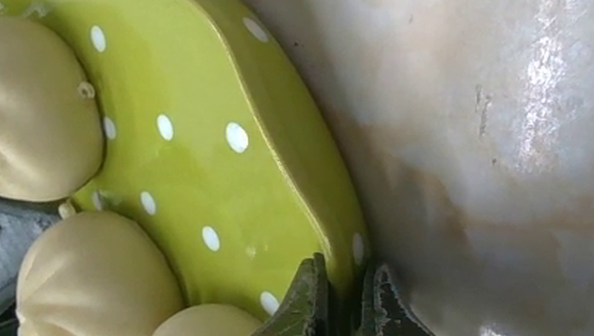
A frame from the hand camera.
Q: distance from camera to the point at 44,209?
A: 238 millimetres
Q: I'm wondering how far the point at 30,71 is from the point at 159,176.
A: 48 millimetres
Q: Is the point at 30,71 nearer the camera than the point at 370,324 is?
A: No
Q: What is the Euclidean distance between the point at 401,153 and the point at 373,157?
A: 9 millimetres
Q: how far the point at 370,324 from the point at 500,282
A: 33 millimetres
